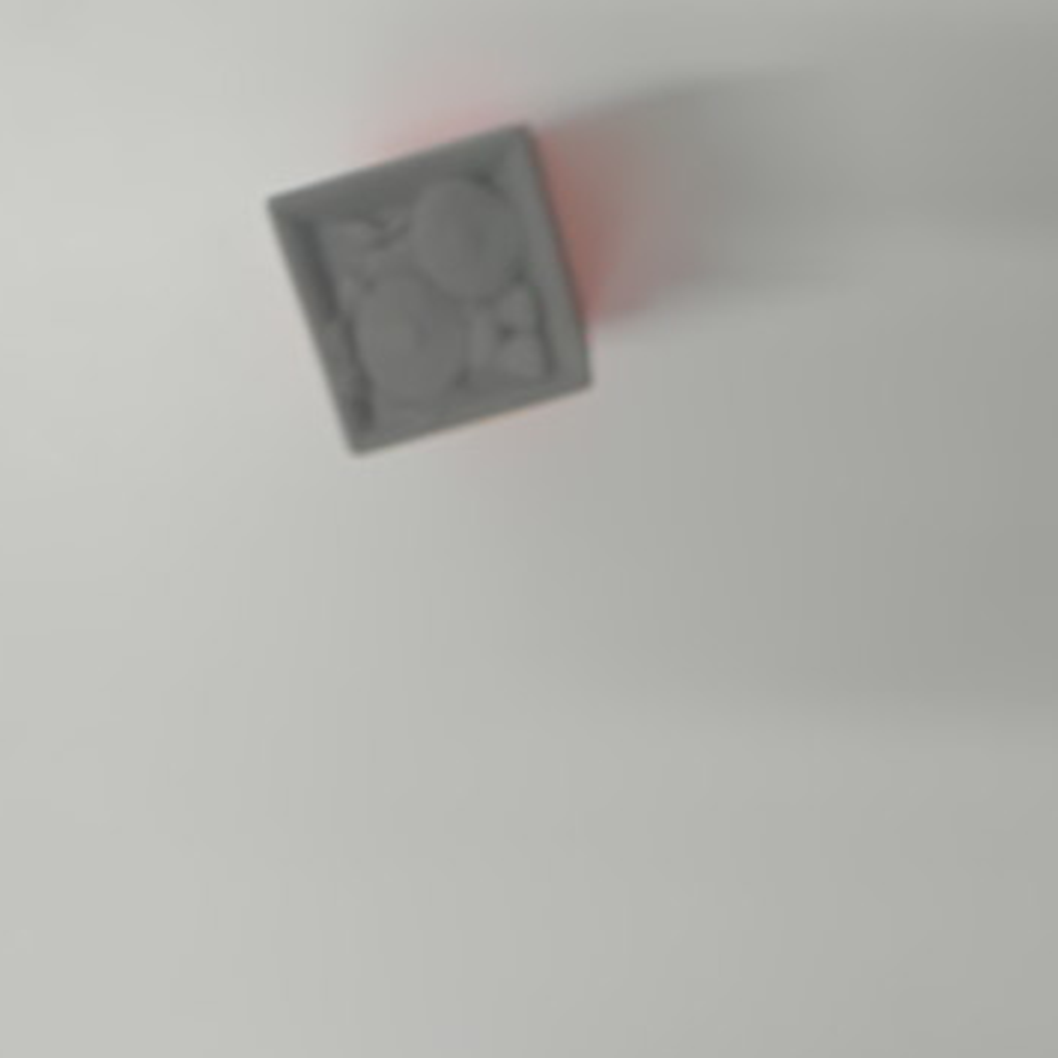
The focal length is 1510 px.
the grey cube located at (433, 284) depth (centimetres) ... 31
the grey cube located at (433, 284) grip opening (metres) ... 0.05
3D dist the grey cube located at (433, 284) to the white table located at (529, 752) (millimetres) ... 181
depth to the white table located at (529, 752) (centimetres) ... 45
